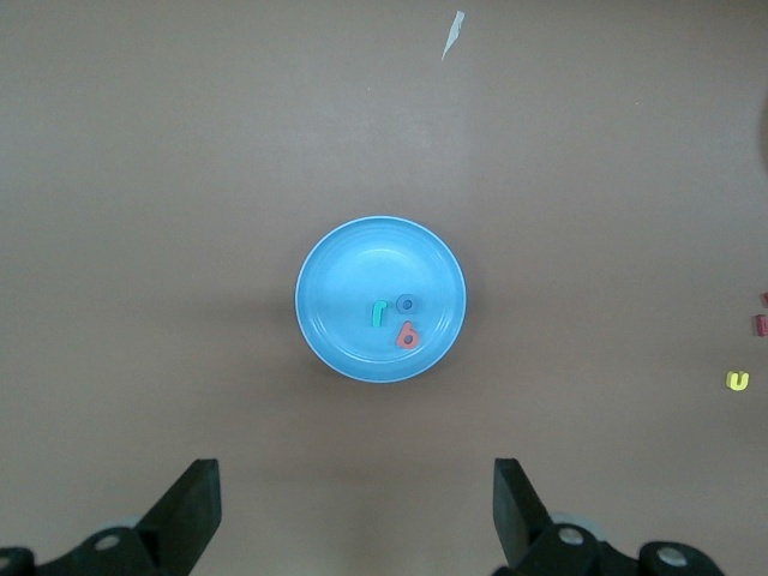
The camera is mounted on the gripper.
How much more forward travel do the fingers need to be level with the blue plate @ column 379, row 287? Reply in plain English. Only counting the approach direction, the blue plate @ column 379, row 287 is forward of the fingertip plane by 39.7 centimeters.
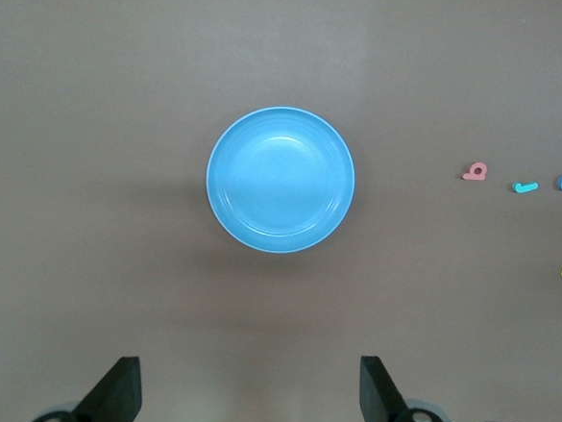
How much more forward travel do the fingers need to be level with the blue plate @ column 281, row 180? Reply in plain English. Only counting the approach direction, the blue plate @ column 281, row 180 is forward of the fingertip plane by 36.1 centimeters.
